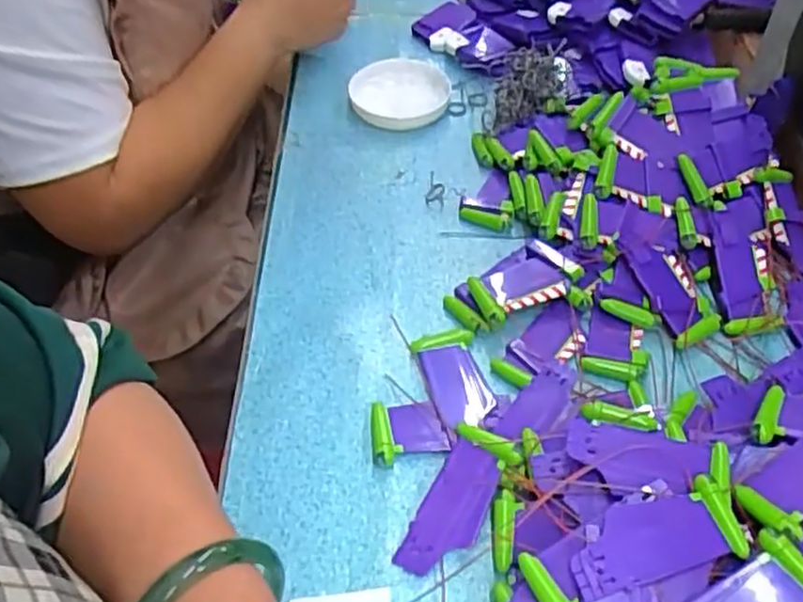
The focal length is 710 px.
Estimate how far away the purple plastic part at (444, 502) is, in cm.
40.6
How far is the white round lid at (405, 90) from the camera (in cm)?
64.4
